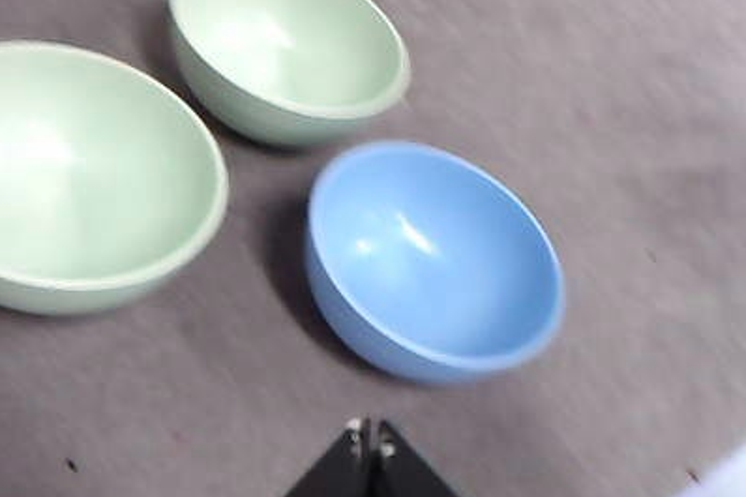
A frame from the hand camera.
The distance separating the blue ribbed bowl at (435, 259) from the fingertips is 35.4 centimeters.
